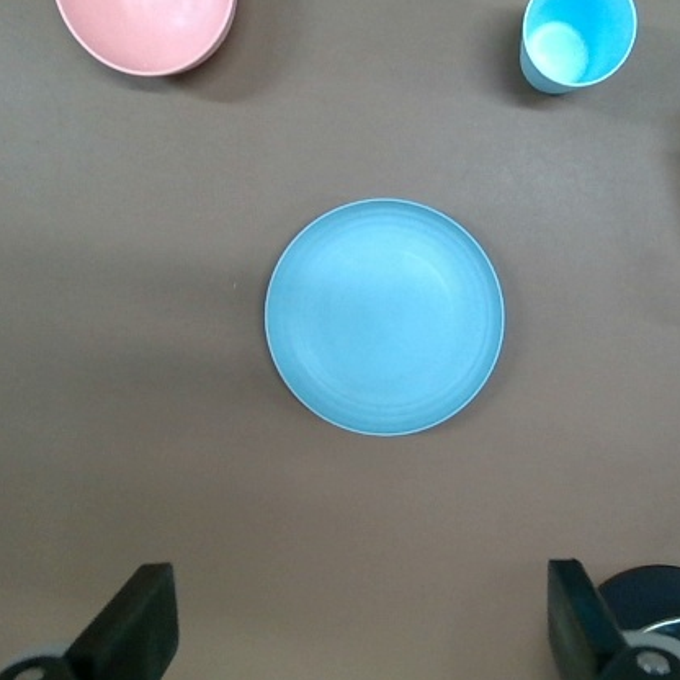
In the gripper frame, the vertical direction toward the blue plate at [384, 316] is up.
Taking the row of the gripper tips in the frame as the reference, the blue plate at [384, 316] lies above it.
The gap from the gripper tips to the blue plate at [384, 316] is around 38.7 centimeters.
